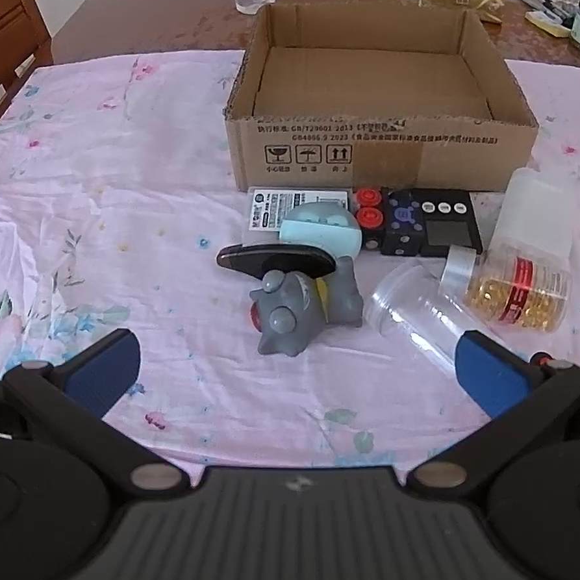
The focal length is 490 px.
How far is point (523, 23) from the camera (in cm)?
65.7
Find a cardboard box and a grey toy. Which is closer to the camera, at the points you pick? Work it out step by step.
Cardboard box: at (345, 95), depth ~ 48.2 cm
Grey toy: at (295, 306), depth ~ 29.0 cm
Comparison: 29.0 < 48.2
Closer to the camera: grey toy
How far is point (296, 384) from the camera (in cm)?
29.3
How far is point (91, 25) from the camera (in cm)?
66.8
